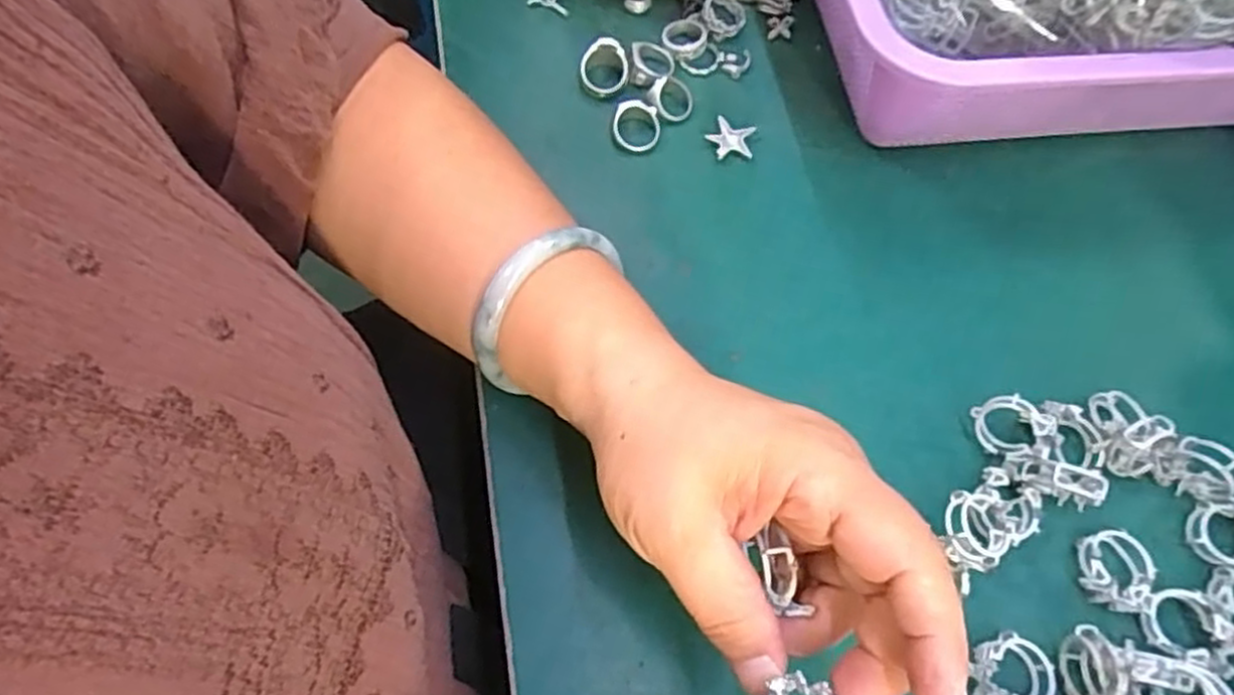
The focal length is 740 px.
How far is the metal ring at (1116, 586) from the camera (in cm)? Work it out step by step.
Edge pixels: (1116, 529), (1116, 611)
Physical size: about 3.2 cm
Apparent size = 611 - 529 = 82 px
Distance from the camera = focal length * physical size / apparent size = 740 * 3.2 / 82 = 28.9 cm
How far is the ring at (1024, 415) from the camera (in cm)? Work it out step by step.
Edge pixels: (974, 431), (1063, 436)
Physical size: about 3.6 cm
Apparent size = sqrt((1063 - 974)^2 + (436 - 431)^2) = 89 px
Distance from the camera = focal length * physical size / apparent size = 740 * 3.6 / 89 = 29.9 cm
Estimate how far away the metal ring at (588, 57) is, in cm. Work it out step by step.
Edge pixels: (604, 36), (604, 98)
Physical size: about 3.0 cm
Apparent size = 98 - 36 = 62 px
Distance from the camera = focal length * physical size / apparent size = 740 * 3.0 / 62 = 35.8 cm
